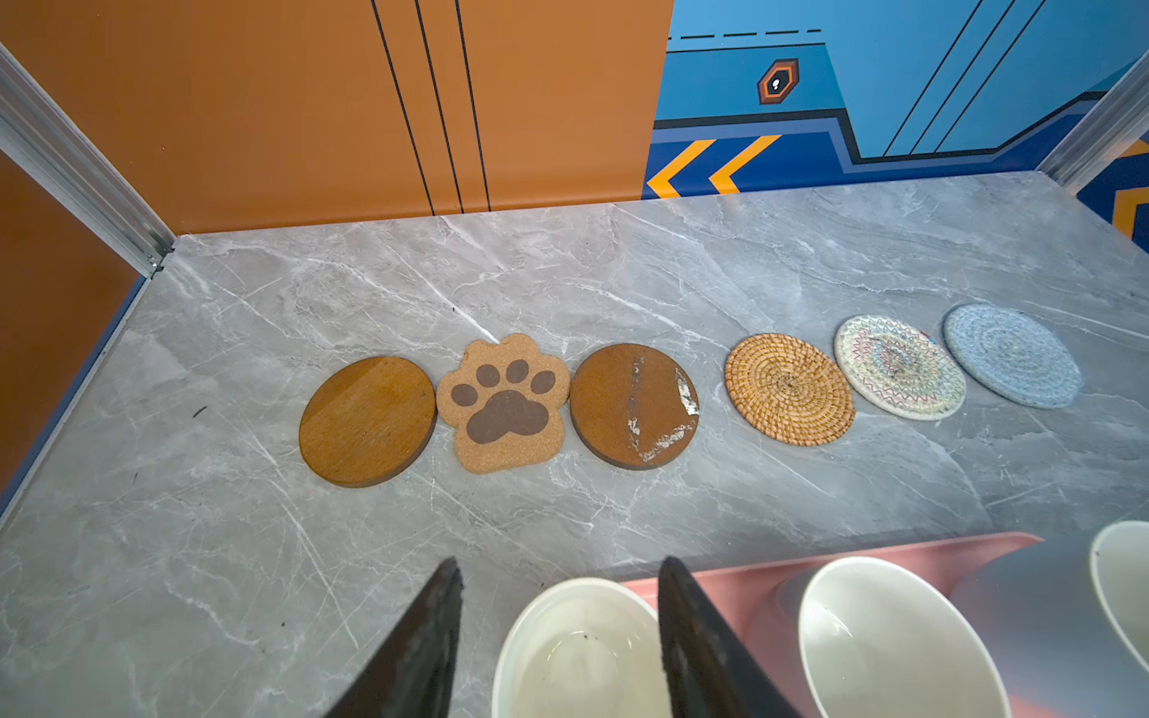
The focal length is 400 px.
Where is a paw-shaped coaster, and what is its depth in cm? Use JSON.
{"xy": [504, 395], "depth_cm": 35.1}
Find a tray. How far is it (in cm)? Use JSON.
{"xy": [739, 587], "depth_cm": 27.3}
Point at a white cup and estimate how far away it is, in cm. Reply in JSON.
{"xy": [580, 659], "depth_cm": 25.0}
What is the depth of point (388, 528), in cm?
30.0
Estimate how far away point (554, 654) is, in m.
0.251
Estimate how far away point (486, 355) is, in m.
0.374
